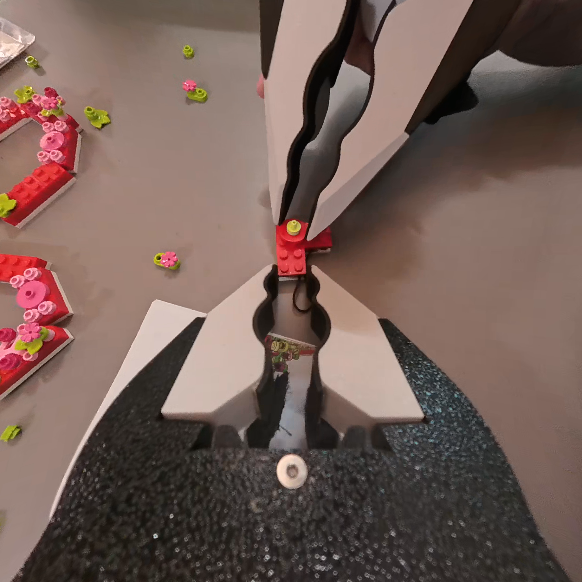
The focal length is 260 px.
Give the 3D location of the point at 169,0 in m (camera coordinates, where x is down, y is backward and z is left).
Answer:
(-0.254, -0.226, 0.107)

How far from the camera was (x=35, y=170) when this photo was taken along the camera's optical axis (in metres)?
0.166

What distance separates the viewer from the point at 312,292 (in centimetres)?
12.4

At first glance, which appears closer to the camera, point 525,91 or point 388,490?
point 388,490

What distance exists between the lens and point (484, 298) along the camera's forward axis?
0.147m

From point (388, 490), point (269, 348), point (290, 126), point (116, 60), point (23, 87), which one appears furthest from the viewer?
point (116, 60)

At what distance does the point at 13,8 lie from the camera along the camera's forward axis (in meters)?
0.229

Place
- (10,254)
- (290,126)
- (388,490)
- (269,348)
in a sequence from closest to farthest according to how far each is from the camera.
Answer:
(388,490) → (290,126) → (269,348) → (10,254)

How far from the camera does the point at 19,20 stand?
8.84 inches

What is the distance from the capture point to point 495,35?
8.7cm

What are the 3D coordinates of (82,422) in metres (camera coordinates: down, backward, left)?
(0.071, -0.135, 0.112)

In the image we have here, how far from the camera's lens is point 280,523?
0.043 m

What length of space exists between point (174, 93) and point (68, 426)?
0.768 feet

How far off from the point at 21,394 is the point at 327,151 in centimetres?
23.6

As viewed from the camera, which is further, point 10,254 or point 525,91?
point 525,91

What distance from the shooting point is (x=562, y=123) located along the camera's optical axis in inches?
7.01

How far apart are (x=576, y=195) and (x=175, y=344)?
244mm

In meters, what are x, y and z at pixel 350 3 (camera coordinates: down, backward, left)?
(-0.106, -0.096, -0.022)

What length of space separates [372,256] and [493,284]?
0.231 feet

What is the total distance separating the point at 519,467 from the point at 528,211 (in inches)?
5.68

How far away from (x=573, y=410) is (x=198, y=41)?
35.3 cm

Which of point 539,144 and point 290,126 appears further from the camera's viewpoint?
point 539,144

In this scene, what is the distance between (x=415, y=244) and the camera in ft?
0.517
